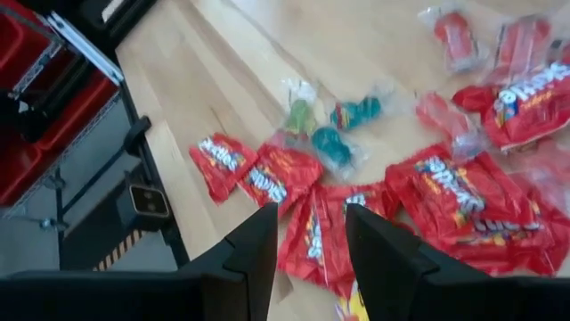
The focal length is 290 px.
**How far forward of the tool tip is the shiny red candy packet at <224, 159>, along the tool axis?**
around 0.201 m

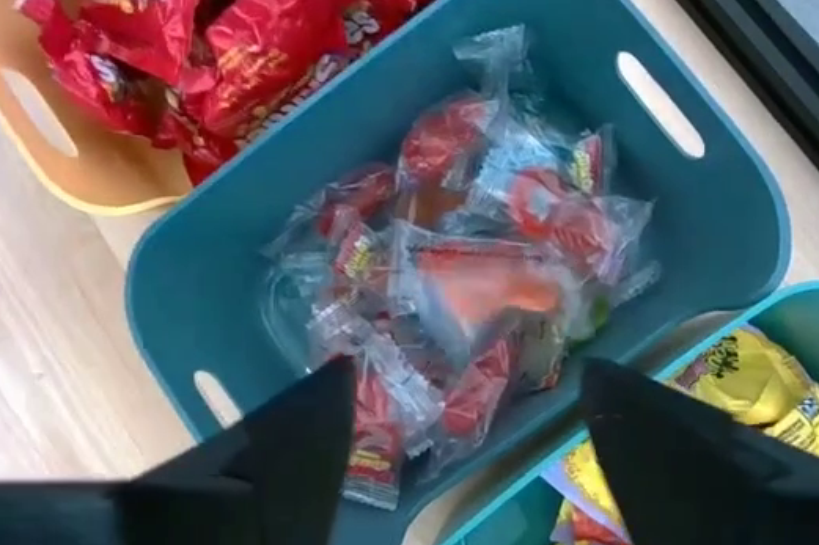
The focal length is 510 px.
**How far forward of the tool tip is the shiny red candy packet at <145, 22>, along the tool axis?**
around 0.118 m

